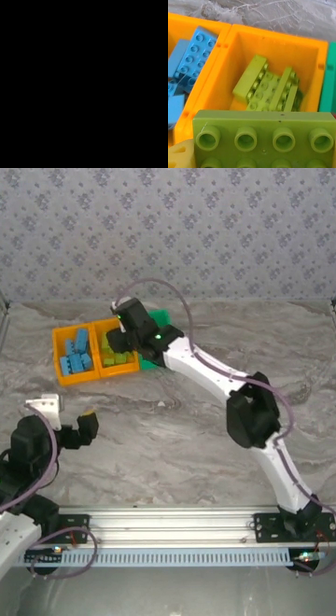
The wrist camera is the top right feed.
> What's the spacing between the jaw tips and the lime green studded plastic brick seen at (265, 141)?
1.4cm
